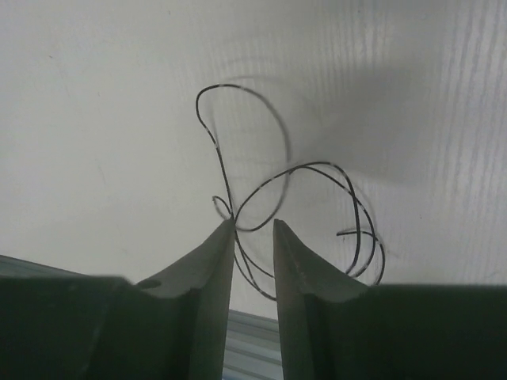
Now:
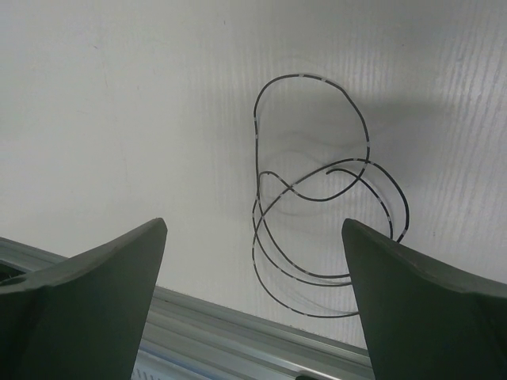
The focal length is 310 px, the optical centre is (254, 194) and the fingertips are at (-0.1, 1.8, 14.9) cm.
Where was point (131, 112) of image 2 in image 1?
[96, 120]
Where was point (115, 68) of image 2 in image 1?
[73, 76]
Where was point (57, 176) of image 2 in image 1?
[43, 190]
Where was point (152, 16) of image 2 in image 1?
[97, 16]
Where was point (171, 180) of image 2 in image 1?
[147, 183]
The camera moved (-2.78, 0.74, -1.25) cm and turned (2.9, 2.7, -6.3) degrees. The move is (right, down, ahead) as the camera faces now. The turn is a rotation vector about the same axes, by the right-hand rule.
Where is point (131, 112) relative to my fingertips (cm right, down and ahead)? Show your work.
Same point in image 1: (96, 120)
Lens distortion: small
Corrected for the turn = (96, 120) rotated by (-2.9, -2.7, 6.3) degrees = (88, 117)
Disparity in x = 88 - 131 = -43 px
Pixels from centre = 88 - 254 = -166 px
Depth = (focal length · move right - pixels from centre · move ahead) / disparity = (310 · (-2.78) - (-166) · (-1.25)) / (-43) = (-861.8 - 207.5) / (-43) = -1069.3 / (-43) = 24.9 cm
Right of the camera = (x - centre x) · depth / focal length = (131 - 254) · 24.9 / 310 = -9.9 cm
Down from the camera = (y - centre y) · depth / focal length = (112 - 194) · 24.9 / 310 = -6.6 cm
Offset = (right, down, depth) - fingertips = (-9.9, -6.6, 24.9) - (-0.1, 1.8, 14.9) = (-9.8, -8.4, 10.0) cm
Is that point where the fingertips would close? no
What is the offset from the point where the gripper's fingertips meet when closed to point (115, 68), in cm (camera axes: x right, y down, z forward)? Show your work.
Same point in image 1: (73, 76)
Lens distortion: small
Corrected for the turn = (73, 76) rotated by (-2.9, -2.7, 6.3) degrees = (70, 71)
Disparity in x = 70 - 115 = -45 px
Pixels from centre = 70 - 254 = -184 px
Depth = (focal length · move right - pixels from centre · move ahead) / disparity = (310 · (-2.78) - (-184) · (-1.25)) / (-45) = (-861.8 - 230) / (-45) = -1091.8 / (-45) = 24.3 cm
Right of the camera ≈ -11.0 cm
Down from the camera ≈ -9.9 cm
Offset = (right, down, depth) - fingertips = (-11.0, -9.9, 24.3) - (-0.1, 1.8, 14.9) = (-10.9, -11.7, 9.4) cm
Is that point where the fingertips would close? no
